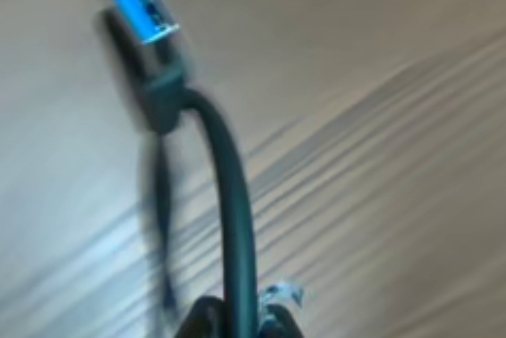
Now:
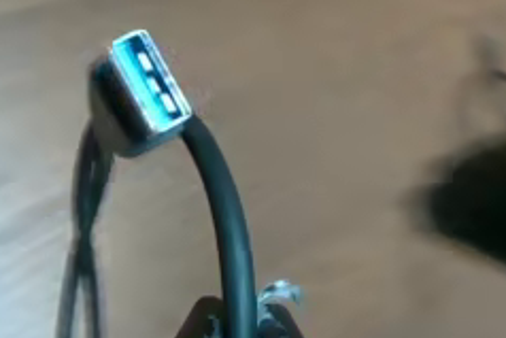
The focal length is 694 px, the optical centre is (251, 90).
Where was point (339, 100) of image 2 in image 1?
out of view
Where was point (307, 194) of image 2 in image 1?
out of view
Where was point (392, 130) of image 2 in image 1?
out of view
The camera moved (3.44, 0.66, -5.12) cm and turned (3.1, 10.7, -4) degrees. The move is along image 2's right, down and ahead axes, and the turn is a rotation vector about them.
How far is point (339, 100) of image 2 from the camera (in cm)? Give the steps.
Same point in image 1: out of view, so can't triangulate
Depth by eye ≈ 52.9 cm
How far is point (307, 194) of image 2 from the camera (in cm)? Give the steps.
Same point in image 1: out of view, so can't triangulate
Depth by eye ≈ 47.9 cm
